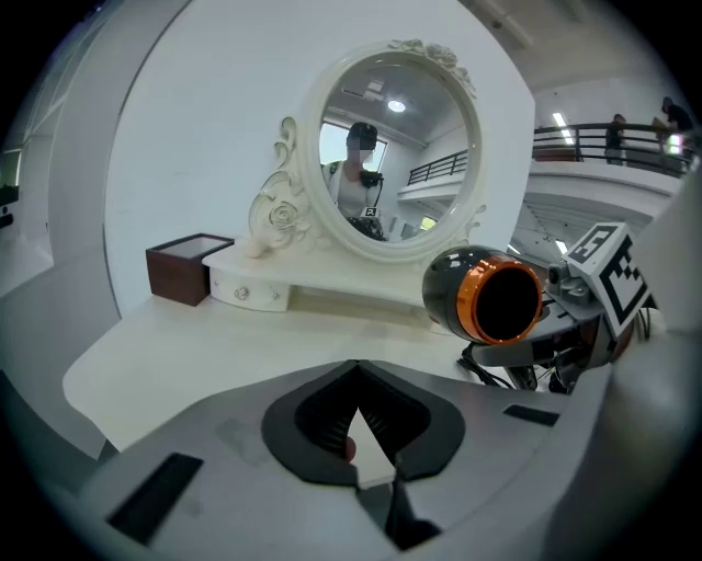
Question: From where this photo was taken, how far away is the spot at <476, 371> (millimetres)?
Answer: It's 290 millimetres away.

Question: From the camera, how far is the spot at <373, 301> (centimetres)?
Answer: Looks like 48.8 centimetres.

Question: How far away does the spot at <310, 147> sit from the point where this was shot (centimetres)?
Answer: It's about 30.0 centimetres away.

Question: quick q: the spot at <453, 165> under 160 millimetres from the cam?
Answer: No

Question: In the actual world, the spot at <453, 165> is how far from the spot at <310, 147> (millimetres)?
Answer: Looks like 413 millimetres.

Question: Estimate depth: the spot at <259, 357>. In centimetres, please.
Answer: Estimated at 22.0 centimetres.

